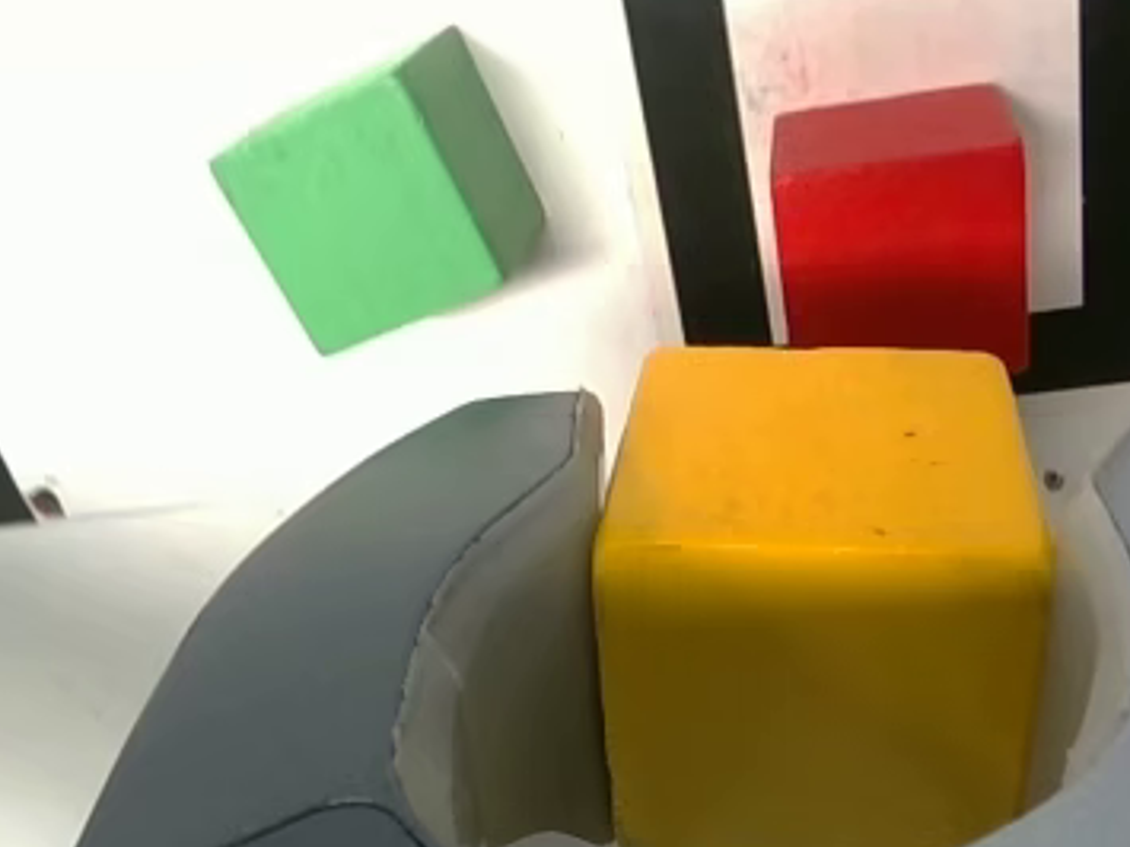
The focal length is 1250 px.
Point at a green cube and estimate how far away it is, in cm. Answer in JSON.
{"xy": [383, 199], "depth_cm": 21.2}
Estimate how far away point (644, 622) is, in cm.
10.9
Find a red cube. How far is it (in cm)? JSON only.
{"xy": [899, 192], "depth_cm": 19.9}
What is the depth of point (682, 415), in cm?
12.5
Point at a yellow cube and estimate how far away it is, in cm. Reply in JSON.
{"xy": [819, 568], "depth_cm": 10.4}
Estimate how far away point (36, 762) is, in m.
0.358
